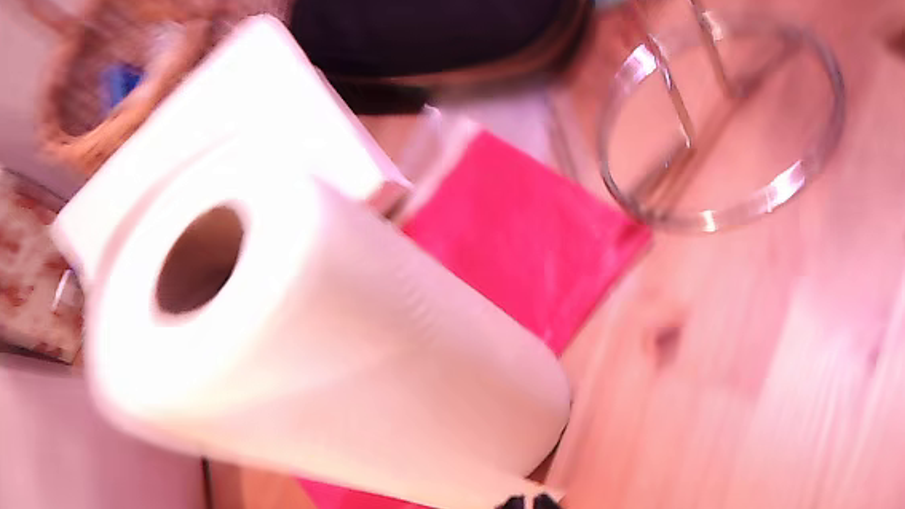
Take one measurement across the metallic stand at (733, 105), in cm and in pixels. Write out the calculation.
Actual size ≈ 13.9 cm
Edge pixels: (611, 92), (842, 118)
Apparent size = √((842 - 611)² + (118 - 92)²) = 232 px
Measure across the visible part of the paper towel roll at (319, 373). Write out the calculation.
Actual size ≈ 9.7 cm
Edge pixels: (254, 463), (413, 245)
Apparent size = √((413 - 254)² + (463 - 245)²) = 270 px
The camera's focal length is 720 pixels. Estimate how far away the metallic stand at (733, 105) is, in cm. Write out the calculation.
Distance from the camera = focal length · actual size / apparent size = 720 · 13.9 / 232 = 43.1 cm
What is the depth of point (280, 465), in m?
0.269
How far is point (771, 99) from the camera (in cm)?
40.6
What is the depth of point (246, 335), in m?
0.219
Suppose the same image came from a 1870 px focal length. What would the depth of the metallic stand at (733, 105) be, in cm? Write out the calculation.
Distance from the camera = focal length · actual size / apparent size = 1870 · 13.9 / 232 = 112.0 cm
